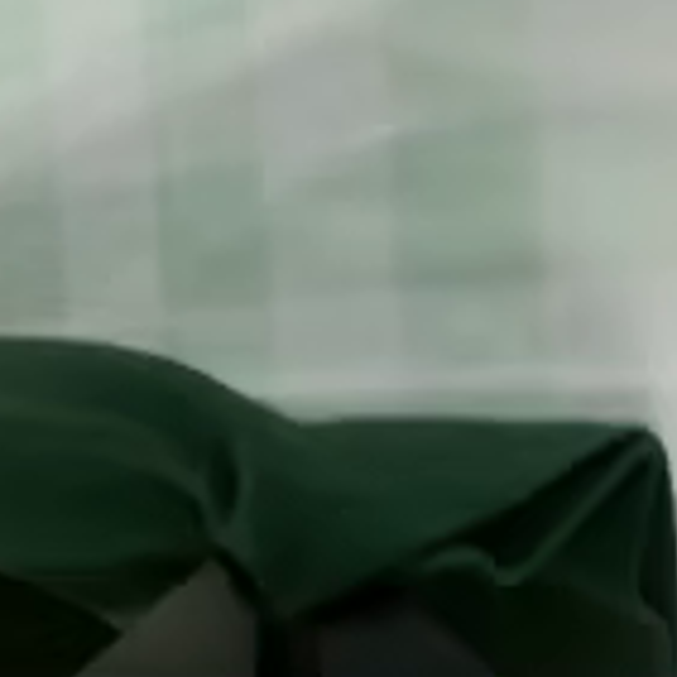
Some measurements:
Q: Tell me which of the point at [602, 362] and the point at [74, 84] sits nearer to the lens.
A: The point at [602, 362] is closer.
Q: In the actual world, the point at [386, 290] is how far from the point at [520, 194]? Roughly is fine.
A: Around 4 cm.
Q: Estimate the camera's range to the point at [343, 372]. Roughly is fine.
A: 29 cm or so.
